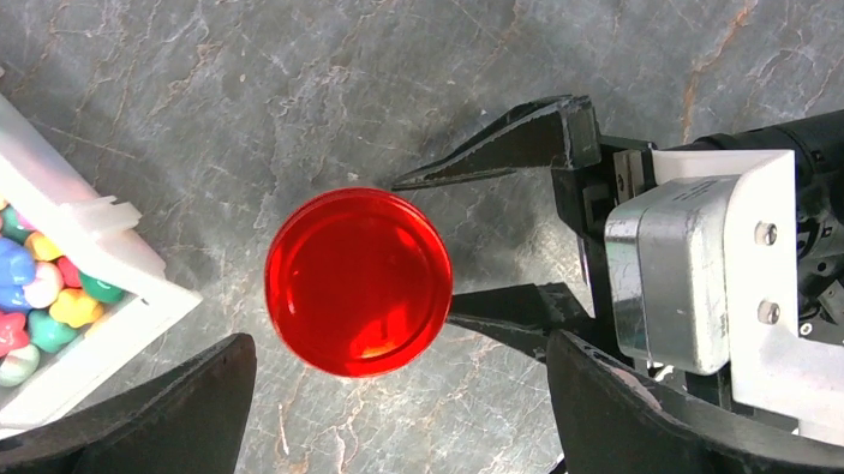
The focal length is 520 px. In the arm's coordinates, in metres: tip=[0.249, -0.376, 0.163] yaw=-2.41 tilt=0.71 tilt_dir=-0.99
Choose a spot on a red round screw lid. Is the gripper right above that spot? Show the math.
Red round screw lid: at (359, 281)
Where the gripper would land: (387, 312)
Offset right in the picture ≈ -0.010 m
Offset up in the picture ≈ 0.012 m
Picture right, in the arm's axes = (cos(yaw), sin(yaw)) = (cos(-2.41), sin(-2.41)) = (-0.744, -0.668)
Picture up, in the arm's axes = (-sin(yaw), cos(yaw)) = (0.668, -0.744)
Move = offset right × picture right + offset up × picture up = -0.010 × (-0.744, -0.668) + 0.012 × (0.668, -0.744) = (0.015, -0.002) m
New position = tip + move = (0.249, -0.376) + (0.015, -0.002) = (0.264, -0.378) m
Length of the move = √(0.015² + (-0.002)²) = 0.015 m
Lined up (within 0.02 m)? 0.015 < 0.02, so yes
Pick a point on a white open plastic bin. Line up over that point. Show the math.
White open plastic bin: at (94, 220)
Where the gripper would land: (387, 312)
Offset right in the picture ≈ -0.116 m
Offset up in the picture ≈ 0.031 m
Picture right, in the arm's axes = (cos(yaw), sin(yaw)) = (cos(-2.41), sin(-2.41)) = (-0.744, -0.668)
Picture up, in the arm's axes = (-sin(yaw), cos(yaw)) = (0.668, -0.744)
Move = offset right × picture right + offset up × picture up = -0.116 × (-0.744, -0.668) + 0.031 × (0.668, -0.744) = (0.107, 0.054) m
New position = tip + move = (0.249, -0.376) + (0.107, 0.054) = (0.356, -0.322) m
Length of the move = √(0.107² + 0.054²) = 0.120 m
Lined up to begin with (within 0.02 m)? 0.120 ≥ 0.02, so no
